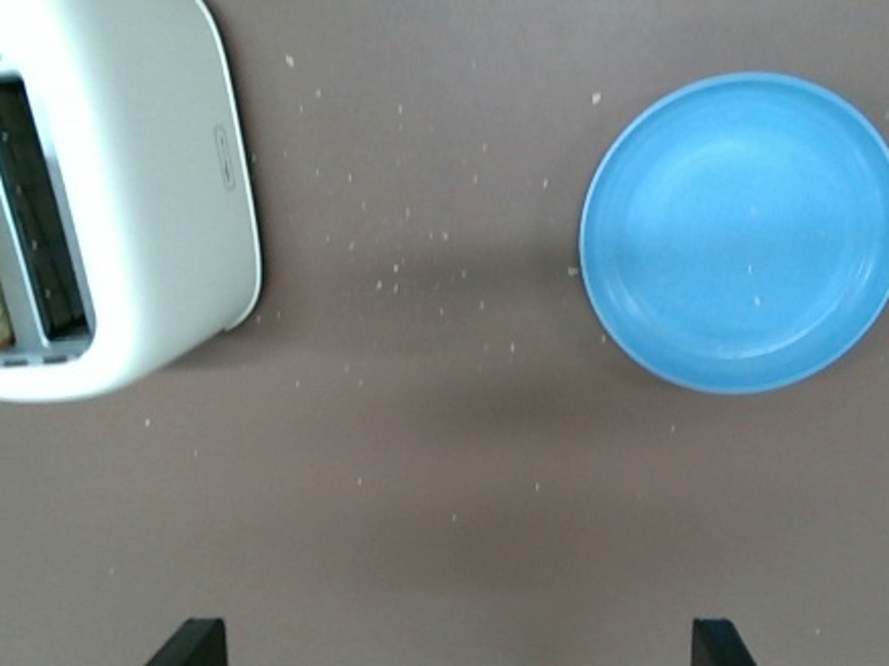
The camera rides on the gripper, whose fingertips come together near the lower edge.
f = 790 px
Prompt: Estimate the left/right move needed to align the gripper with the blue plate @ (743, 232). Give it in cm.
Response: 15.7cm right

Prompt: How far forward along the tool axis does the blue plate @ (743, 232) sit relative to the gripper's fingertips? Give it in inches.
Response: 13.7in

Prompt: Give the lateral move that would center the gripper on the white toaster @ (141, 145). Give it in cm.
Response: 17.6cm left

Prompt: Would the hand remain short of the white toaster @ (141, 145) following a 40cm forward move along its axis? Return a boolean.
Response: false

